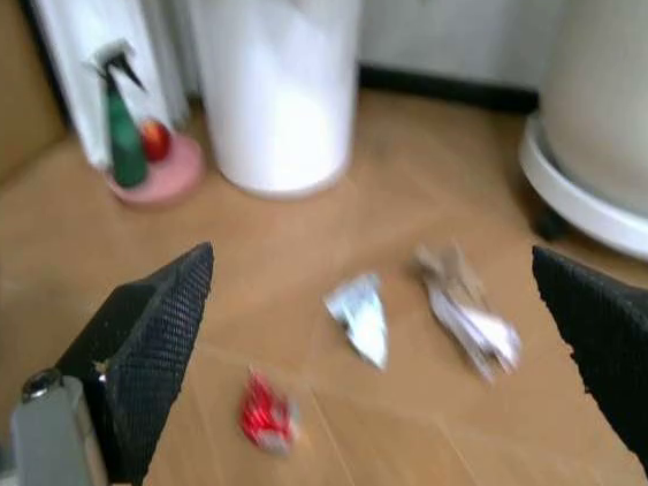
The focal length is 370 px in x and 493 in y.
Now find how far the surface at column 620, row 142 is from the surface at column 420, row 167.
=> Somewhere around 40.8 cm.
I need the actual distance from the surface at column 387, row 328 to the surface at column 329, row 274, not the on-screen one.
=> My estimate is 14.0 cm.
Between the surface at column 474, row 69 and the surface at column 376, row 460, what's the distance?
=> I'd say 92.8 cm.
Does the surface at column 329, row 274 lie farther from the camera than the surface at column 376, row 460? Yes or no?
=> Yes.
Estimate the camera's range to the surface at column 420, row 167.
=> Somewhere near 92.5 cm.
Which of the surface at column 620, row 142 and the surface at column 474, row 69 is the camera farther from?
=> It would be the surface at column 474, row 69.
